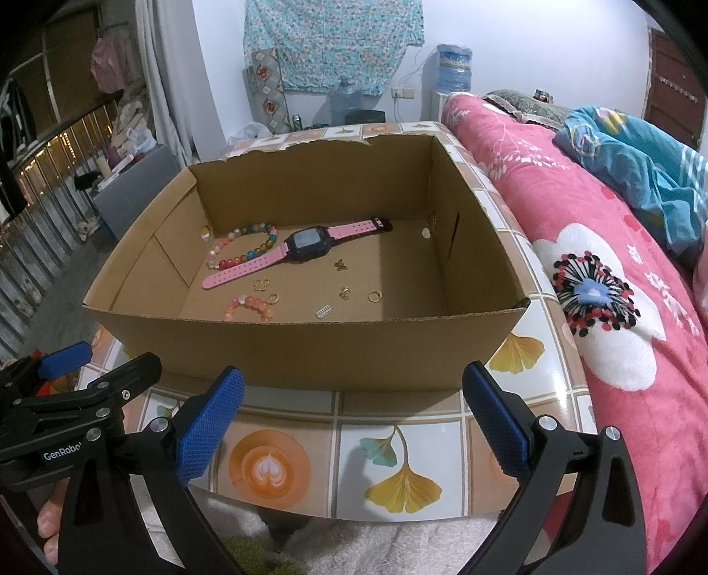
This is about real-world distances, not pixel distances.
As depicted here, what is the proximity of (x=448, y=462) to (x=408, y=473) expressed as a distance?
3.1 cm

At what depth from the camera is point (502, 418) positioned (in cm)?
6.8

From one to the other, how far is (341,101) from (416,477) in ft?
6.931

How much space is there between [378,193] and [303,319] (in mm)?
169

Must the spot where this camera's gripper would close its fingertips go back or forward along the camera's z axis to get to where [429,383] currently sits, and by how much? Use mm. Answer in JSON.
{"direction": "forward", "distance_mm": 52}

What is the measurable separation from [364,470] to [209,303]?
0.232 m

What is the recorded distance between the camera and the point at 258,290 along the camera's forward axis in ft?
0.919

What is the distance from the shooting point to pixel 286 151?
0.870ft

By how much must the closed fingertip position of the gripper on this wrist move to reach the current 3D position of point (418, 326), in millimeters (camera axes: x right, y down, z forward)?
(28, -22, -15)

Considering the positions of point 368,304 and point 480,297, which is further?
point 368,304

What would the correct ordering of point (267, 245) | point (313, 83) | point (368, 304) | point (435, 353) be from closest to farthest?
point (435, 353) → point (368, 304) → point (267, 245) → point (313, 83)

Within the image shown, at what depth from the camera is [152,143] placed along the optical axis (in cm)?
118.0

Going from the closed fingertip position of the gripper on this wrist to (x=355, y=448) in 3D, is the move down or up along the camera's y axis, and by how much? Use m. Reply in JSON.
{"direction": "down", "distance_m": 0.078}

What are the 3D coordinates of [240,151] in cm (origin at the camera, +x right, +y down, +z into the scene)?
(-28.4, -36.6, 59.5)

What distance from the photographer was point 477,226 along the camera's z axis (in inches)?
6.42

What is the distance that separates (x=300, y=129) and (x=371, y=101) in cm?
60.3

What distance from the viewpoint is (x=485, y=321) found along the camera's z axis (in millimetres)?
111

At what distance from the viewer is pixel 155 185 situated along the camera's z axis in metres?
1.221

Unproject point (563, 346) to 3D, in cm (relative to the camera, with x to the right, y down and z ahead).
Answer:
(18.8, 4.8, 18.4)

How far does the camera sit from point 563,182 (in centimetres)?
33.5

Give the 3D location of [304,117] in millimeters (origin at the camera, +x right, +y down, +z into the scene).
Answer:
(-378, -1425, 1863)

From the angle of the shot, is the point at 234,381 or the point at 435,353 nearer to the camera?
the point at 234,381

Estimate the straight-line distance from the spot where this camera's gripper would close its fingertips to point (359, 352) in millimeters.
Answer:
12

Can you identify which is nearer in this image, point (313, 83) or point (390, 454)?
point (390, 454)

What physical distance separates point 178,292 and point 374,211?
0.837 feet

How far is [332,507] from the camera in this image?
0.150 metres

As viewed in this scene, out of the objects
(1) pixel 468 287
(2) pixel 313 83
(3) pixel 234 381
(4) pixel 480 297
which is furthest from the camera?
(2) pixel 313 83
